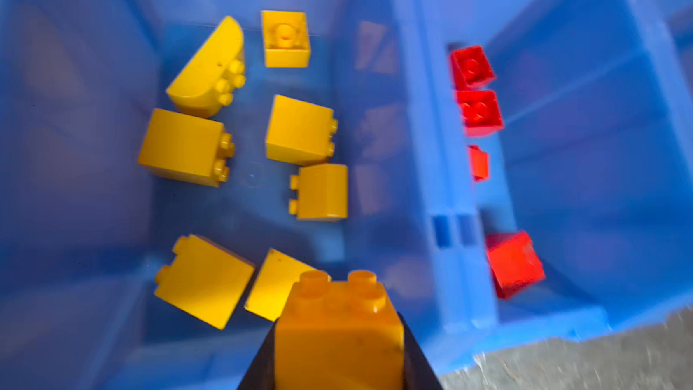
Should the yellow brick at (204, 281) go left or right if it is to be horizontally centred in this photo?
right
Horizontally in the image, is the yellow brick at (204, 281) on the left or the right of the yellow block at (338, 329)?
left
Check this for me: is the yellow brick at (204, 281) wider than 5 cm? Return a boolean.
false
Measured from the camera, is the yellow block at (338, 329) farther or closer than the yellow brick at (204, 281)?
closer
